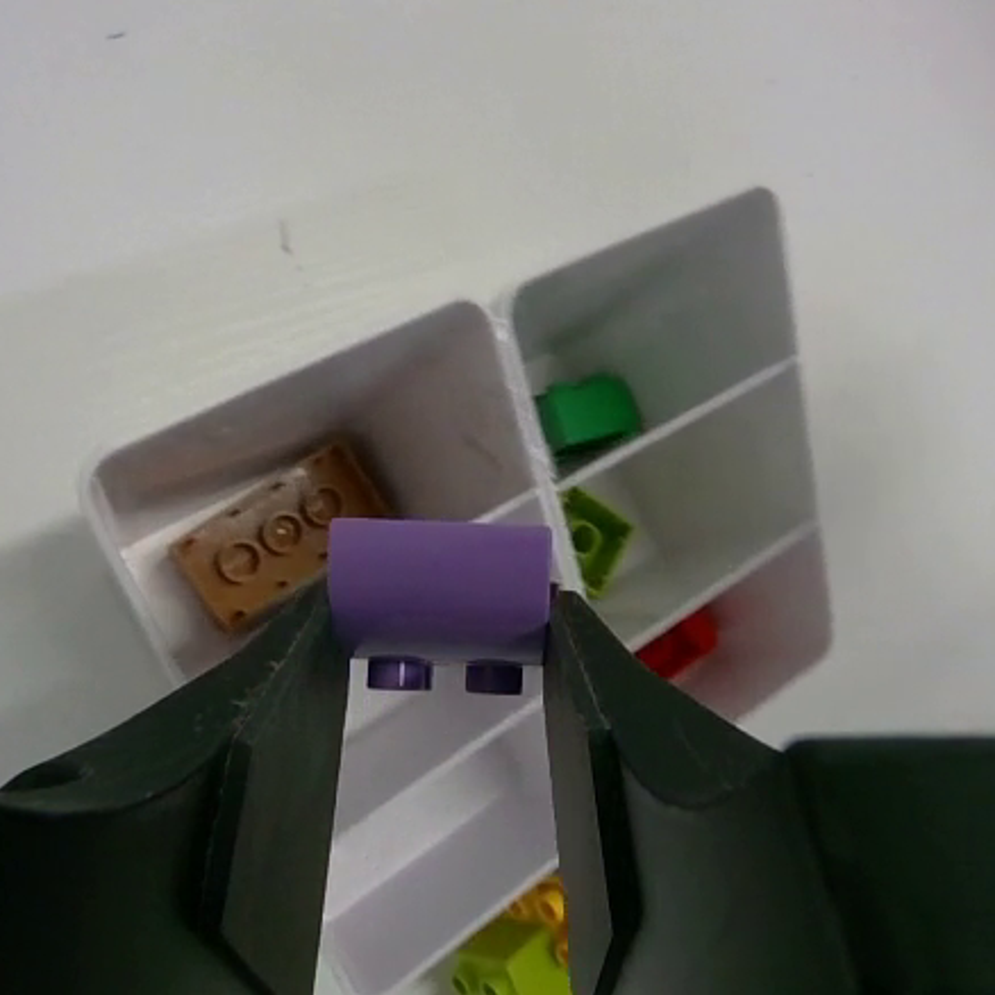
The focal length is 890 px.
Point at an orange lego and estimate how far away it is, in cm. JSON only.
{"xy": [246, 557], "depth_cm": 27.9}
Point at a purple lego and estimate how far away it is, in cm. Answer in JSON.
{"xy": [423, 591], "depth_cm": 12.8}
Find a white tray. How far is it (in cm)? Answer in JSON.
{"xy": [682, 307], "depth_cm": 29.2}
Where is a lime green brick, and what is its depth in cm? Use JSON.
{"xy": [509, 977], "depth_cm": 26.0}
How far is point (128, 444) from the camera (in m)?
0.168
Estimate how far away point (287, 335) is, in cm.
32.1
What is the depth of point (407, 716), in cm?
29.4
